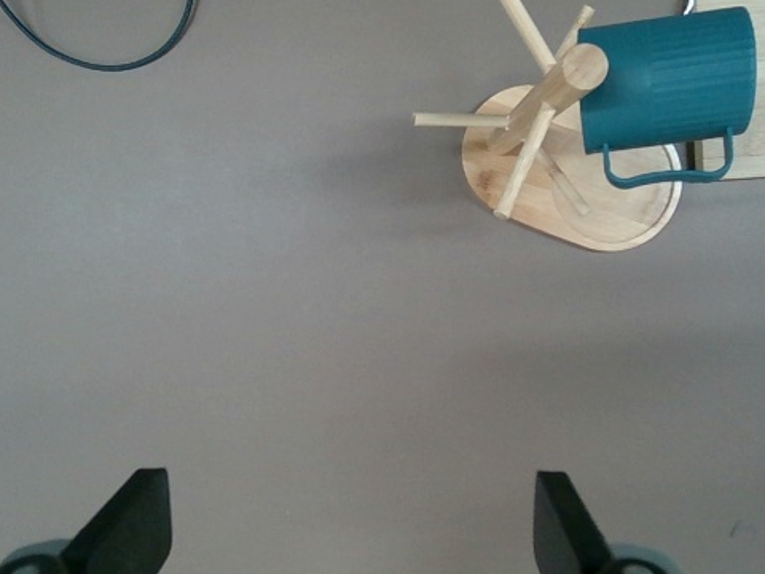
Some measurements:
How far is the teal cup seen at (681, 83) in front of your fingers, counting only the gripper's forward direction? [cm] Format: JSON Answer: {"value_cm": 20.3}
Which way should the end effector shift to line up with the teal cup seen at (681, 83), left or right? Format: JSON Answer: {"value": "right"}
